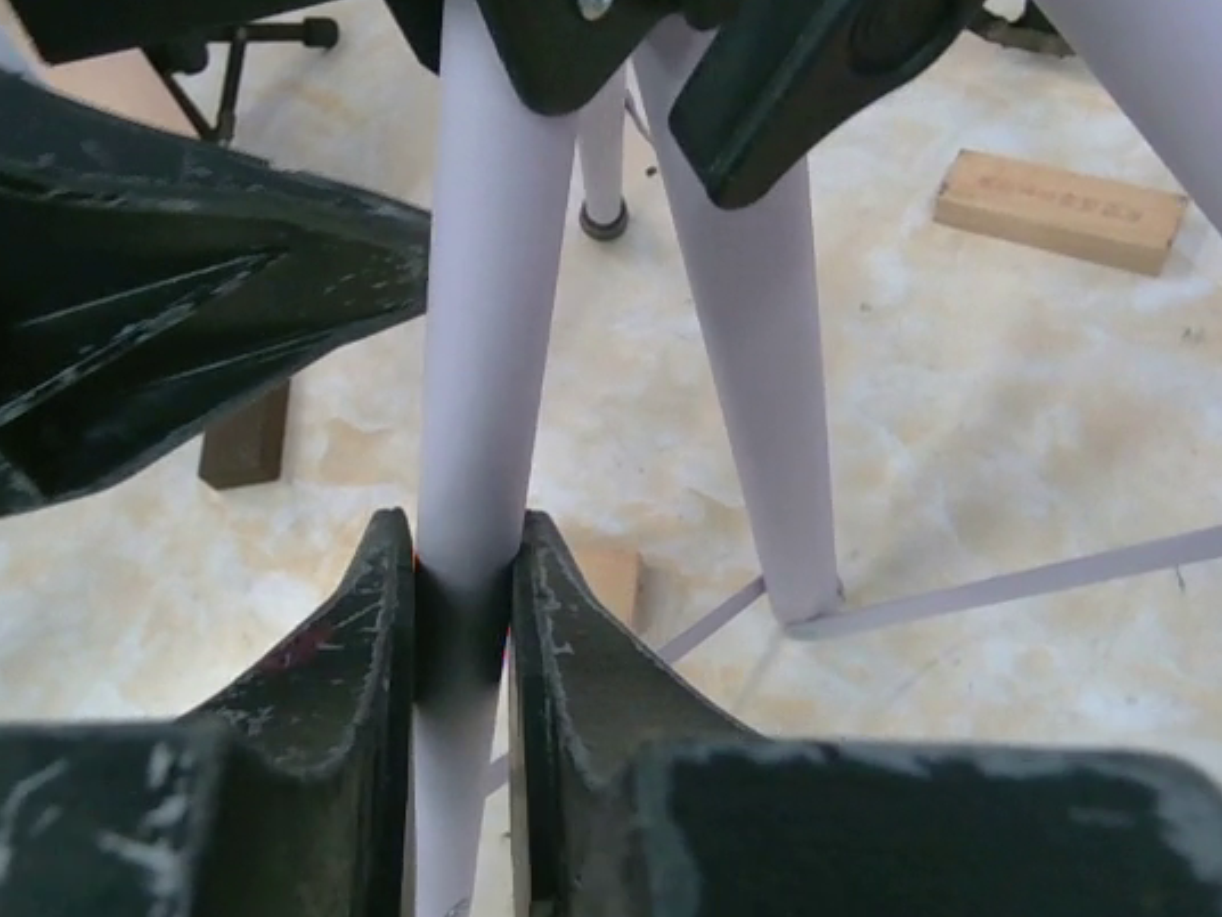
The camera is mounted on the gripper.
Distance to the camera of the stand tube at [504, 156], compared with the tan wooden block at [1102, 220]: closer.
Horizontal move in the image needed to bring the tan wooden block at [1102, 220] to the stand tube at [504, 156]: left.
